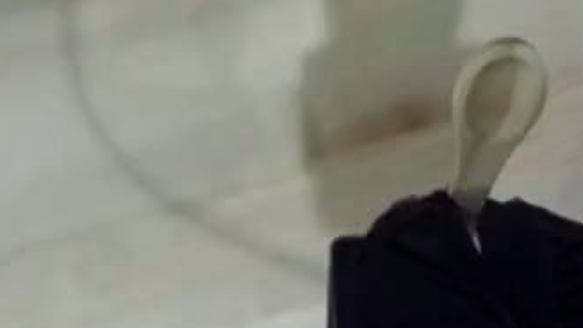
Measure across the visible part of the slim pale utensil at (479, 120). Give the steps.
Actual span ≈ 2.3 cm
Edges: (452, 104), (517, 144)
Apparent span = √((517 − 452)² + (144 − 104)²) = 76 px
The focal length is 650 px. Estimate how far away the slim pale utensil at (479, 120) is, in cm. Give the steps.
Depth = focal length × actual span ÷ apparent span = 650 × 2.3 ÷ 76 = 19.7 cm
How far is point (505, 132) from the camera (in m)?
0.19
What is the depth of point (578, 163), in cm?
38.5
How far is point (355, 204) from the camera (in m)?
0.39
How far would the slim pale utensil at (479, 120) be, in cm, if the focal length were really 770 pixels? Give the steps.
Depth = focal length × actual span ÷ apparent span = 770 × 2.3 ÷ 76 = 23.3 cm
